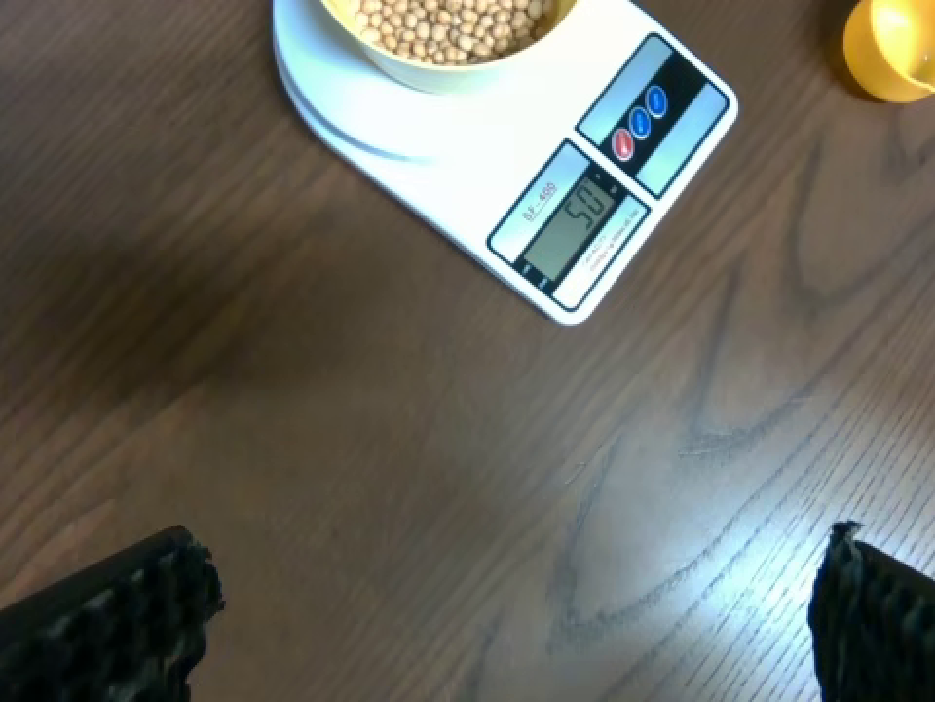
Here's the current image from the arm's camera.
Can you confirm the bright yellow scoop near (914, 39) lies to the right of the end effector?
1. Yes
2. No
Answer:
1. Yes
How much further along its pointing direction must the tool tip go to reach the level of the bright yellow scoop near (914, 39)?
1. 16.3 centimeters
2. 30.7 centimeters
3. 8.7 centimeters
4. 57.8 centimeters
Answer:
2. 30.7 centimeters
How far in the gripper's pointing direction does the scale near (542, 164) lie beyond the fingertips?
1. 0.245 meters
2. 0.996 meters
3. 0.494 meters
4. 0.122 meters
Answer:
1. 0.245 meters
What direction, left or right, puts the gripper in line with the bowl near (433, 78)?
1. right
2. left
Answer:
2. left
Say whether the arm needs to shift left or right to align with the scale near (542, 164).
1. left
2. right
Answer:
2. right
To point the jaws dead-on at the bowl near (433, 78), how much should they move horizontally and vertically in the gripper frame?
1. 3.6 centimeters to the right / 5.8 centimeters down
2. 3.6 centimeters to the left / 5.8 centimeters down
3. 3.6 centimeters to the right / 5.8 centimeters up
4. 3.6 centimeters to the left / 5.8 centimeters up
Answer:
4. 3.6 centimeters to the left / 5.8 centimeters up
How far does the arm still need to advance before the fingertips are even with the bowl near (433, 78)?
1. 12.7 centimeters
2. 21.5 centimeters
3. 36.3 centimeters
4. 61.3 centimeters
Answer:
2. 21.5 centimeters
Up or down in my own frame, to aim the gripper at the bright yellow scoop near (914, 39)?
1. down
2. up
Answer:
2. up
